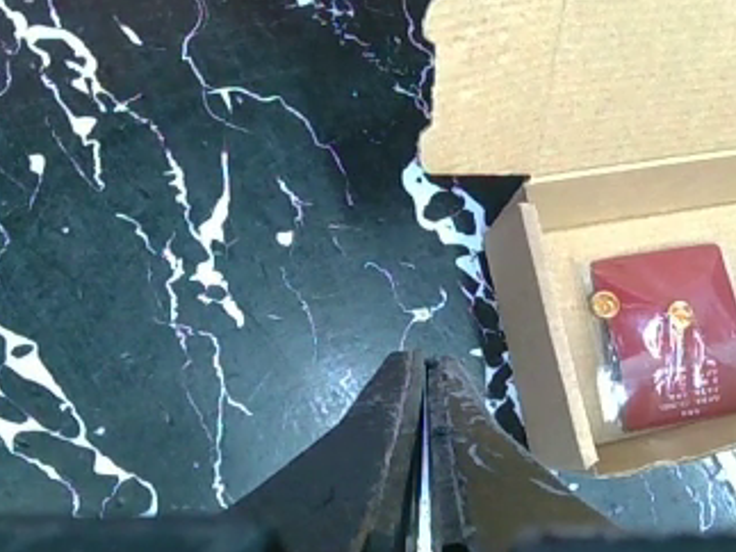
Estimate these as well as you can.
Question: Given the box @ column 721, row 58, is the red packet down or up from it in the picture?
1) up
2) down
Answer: 2

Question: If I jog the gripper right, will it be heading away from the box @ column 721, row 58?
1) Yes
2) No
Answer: 2

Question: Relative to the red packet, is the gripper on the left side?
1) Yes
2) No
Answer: 1

